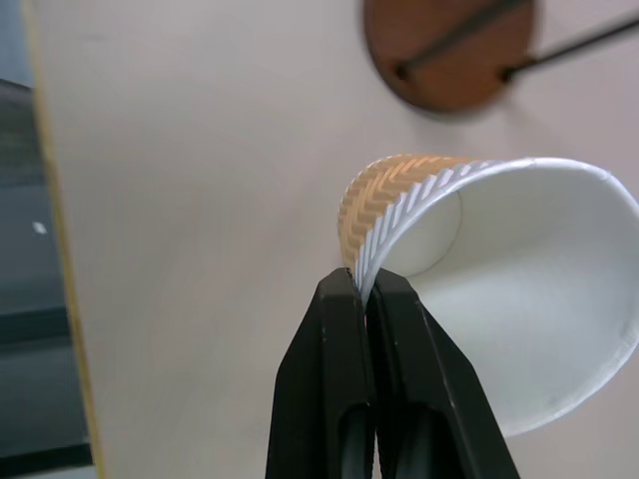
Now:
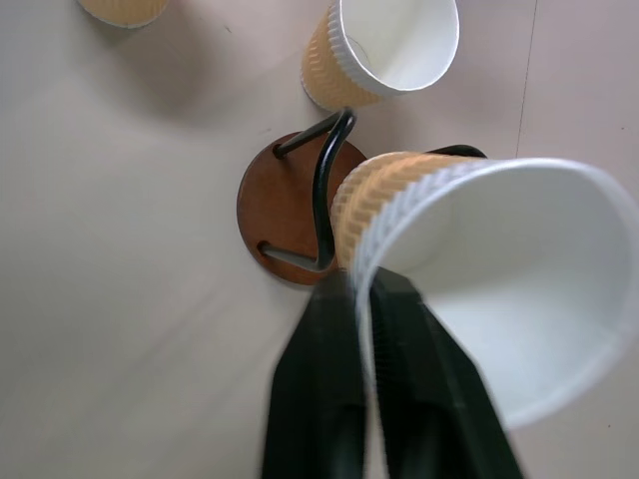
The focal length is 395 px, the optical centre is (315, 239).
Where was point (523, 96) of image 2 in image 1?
out of view
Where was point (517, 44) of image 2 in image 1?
out of view
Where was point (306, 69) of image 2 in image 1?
out of view
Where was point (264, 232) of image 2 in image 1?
[398, 51]
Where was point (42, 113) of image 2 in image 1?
out of view
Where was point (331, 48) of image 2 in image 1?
out of view
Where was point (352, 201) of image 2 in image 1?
moved
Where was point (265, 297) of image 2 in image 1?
[408, 138]
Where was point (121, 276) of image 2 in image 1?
[249, 130]
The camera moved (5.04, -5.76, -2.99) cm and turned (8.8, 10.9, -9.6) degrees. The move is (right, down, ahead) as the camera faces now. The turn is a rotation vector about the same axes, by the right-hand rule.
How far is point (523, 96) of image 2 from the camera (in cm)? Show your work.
Match in image 1: out of view, so can't triangulate
Estimated depth ≈ 35.1 cm
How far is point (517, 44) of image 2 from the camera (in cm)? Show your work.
Match in image 1: out of view, so can't triangulate
Estimated depth ≈ 34.3 cm
